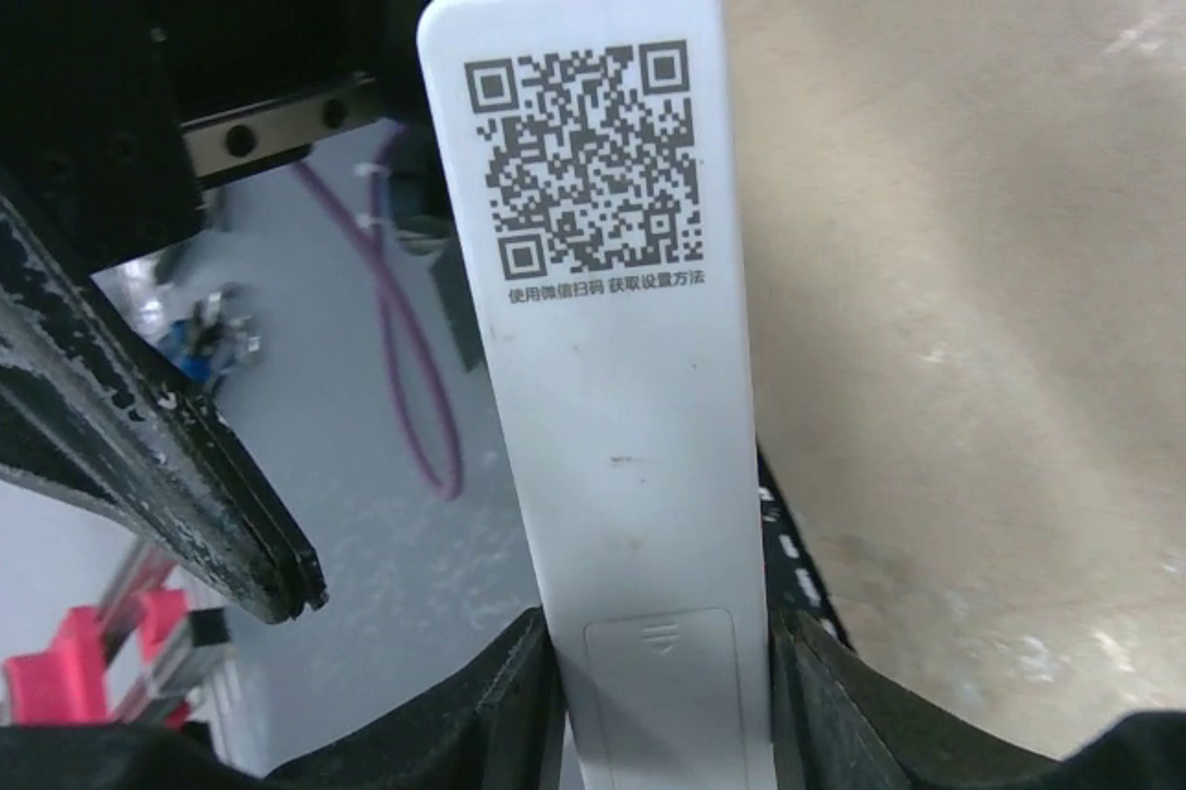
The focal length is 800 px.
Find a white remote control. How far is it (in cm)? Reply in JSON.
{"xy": [577, 83], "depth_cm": 8.8}
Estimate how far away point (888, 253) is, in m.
0.25
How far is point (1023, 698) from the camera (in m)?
0.22
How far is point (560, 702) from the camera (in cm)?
11.2
